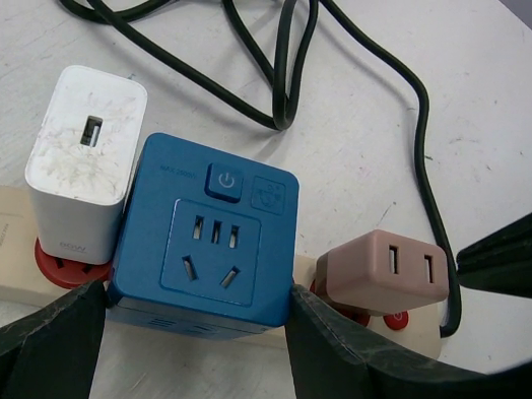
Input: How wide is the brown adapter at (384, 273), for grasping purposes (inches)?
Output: I'd say 2.2in.
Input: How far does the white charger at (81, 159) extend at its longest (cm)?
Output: 7.6cm, roughly.
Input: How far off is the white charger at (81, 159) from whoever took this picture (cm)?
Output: 12.9cm or so.
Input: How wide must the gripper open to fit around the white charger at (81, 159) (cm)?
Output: Looks like 3.2cm.
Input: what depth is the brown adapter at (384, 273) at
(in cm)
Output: The camera is 16.2cm from the brown adapter at (384, 273).
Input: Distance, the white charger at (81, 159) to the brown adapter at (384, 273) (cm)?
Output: approx 12.4cm
